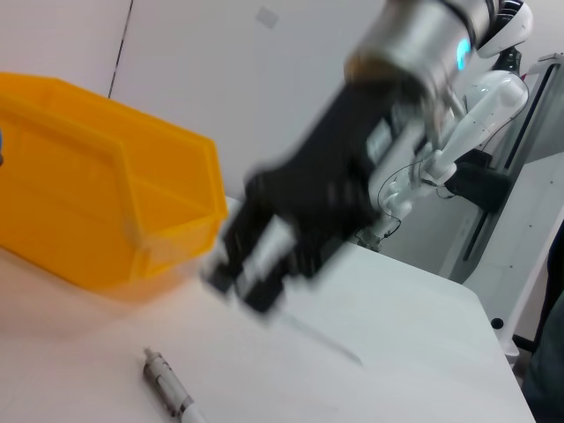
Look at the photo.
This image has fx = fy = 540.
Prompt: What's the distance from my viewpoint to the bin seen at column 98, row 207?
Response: 37.3 cm.

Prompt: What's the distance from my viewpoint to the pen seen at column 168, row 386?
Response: 30.8 cm.

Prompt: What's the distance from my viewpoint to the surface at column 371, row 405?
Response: 37.8 cm.

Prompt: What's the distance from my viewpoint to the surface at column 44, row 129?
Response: 37.4 cm.

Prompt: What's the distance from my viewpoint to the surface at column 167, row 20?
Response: 78.3 cm.

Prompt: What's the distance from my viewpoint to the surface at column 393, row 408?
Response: 38.4 cm.

